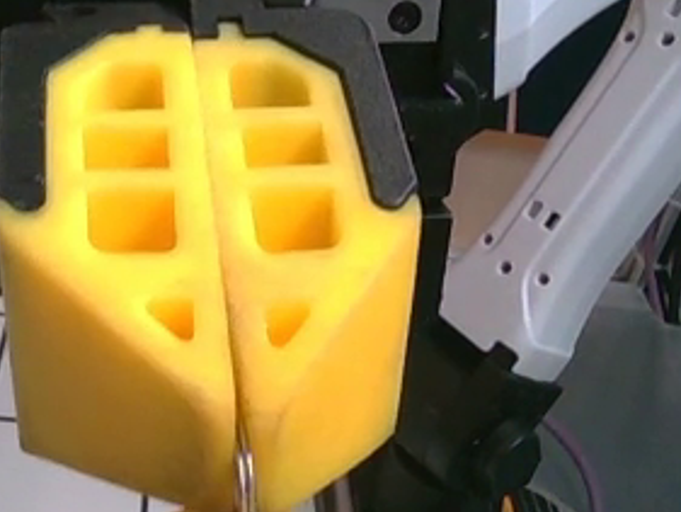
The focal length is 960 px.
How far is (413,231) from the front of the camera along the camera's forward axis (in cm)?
11.2

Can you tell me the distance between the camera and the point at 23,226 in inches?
4.03

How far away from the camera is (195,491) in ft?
0.324

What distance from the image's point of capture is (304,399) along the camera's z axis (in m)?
0.098

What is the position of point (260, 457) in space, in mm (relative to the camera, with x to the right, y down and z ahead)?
(-8, 20, 94)

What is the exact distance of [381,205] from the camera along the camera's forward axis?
0.372 feet

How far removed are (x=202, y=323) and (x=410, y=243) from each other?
28 millimetres

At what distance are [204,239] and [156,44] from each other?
36 mm

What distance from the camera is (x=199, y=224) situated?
0.351 feet

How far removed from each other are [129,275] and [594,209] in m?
0.366

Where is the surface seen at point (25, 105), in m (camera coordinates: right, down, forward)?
(-0.039, -0.019, 0.117)

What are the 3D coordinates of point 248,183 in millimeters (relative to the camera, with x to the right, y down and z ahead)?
(-11, -9, 113)

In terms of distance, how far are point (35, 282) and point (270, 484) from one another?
0.109ft

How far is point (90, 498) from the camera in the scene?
0.521 m

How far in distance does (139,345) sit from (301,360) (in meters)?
0.017

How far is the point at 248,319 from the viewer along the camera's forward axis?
0.100m

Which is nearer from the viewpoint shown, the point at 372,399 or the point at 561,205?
the point at 372,399

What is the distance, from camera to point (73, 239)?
10.2cm

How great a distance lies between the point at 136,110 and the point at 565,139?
35.1 cm

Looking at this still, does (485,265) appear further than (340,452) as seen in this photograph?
Yes
